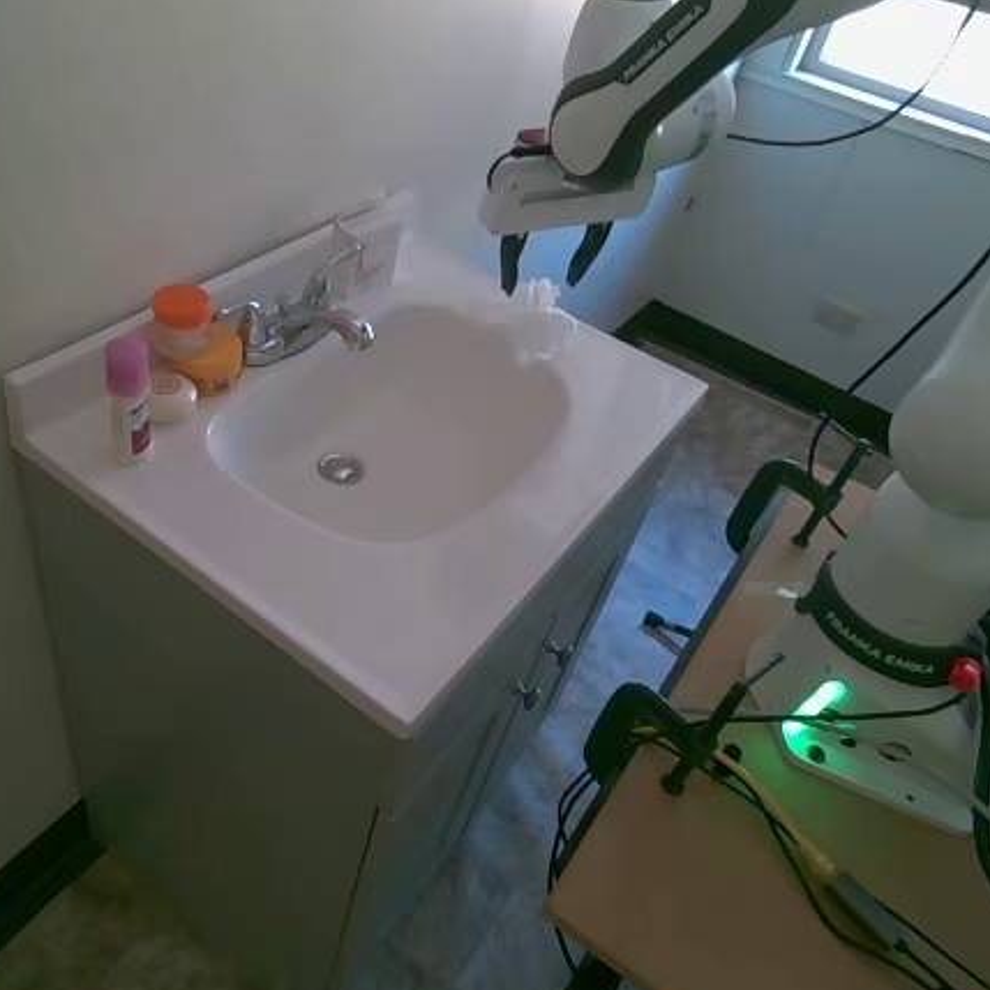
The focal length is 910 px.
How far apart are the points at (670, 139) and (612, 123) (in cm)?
6.9
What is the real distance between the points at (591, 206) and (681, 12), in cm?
31.8
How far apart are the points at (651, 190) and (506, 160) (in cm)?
18.4
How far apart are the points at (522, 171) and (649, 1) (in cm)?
19.3
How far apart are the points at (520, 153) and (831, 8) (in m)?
0.33
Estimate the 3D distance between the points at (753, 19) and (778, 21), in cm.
1.9
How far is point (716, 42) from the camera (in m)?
0.67
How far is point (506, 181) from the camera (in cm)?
93.9
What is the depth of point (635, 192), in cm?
100.6
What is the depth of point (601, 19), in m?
0.83
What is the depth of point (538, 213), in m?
0.98
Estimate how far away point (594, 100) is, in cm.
76.5
